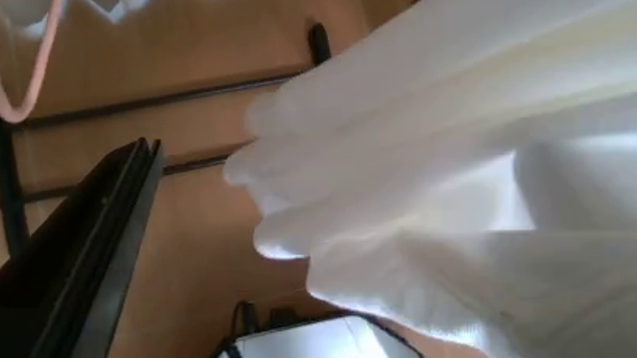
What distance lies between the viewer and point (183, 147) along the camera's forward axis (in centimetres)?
118.1

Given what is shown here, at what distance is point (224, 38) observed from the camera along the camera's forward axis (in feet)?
4.067

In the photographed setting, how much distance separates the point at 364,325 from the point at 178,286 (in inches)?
17.21

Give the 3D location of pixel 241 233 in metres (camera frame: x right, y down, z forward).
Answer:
(-0.180, 0.125, 1.175)

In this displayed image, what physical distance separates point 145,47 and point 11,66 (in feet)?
0.982

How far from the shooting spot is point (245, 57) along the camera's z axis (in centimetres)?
124.4

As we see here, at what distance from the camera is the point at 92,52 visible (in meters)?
1.172

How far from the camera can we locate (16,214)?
42.00 inches

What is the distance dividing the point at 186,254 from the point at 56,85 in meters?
0.488

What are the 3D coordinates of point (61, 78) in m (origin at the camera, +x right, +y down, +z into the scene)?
(-0.592, -0.231, 1.147)

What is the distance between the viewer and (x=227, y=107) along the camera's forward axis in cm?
121.6

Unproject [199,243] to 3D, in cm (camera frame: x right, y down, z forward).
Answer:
(-27.3, 14.4, 115.5)

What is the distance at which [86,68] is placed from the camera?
1163mm

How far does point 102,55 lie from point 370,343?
0.876 metres

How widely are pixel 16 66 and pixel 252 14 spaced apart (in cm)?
56.1

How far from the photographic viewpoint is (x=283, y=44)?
126.8 centimetres

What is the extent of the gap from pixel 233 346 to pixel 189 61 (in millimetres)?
678

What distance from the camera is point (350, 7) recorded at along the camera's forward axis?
1.321 meters
